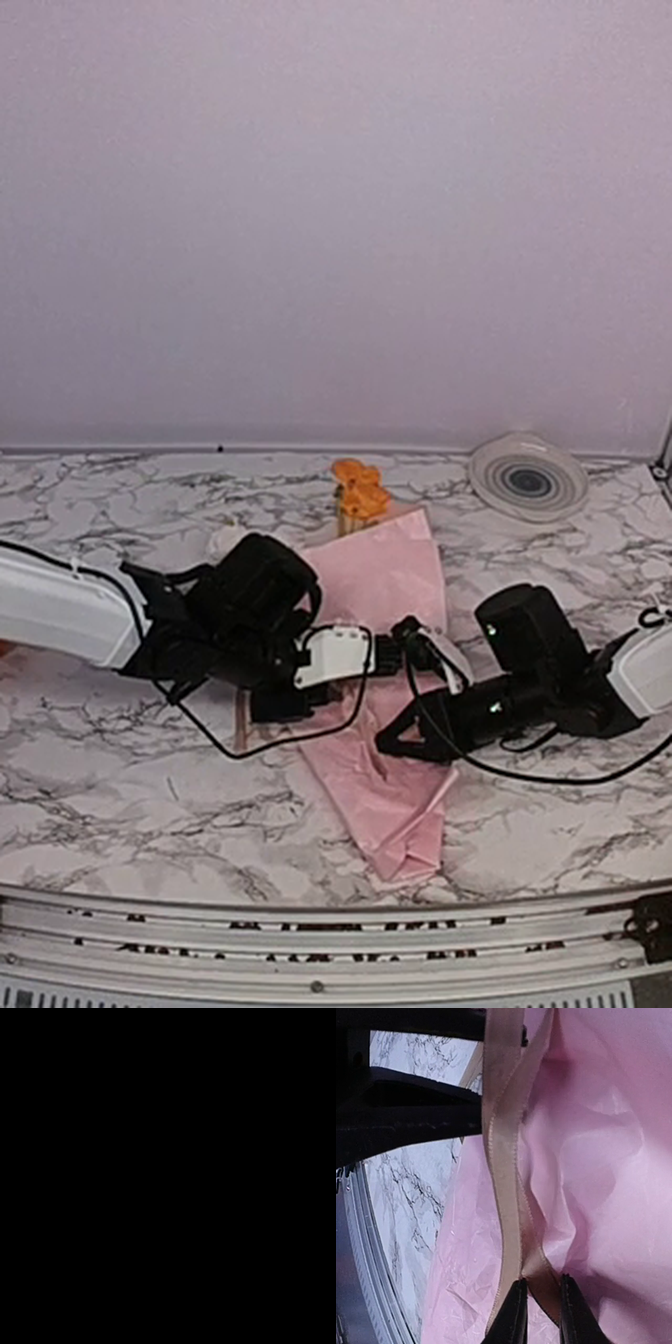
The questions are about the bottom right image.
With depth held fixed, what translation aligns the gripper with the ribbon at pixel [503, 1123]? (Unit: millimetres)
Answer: 13 mm left, then 58 mm up
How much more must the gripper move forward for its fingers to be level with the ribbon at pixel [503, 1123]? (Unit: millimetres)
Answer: 22 mm
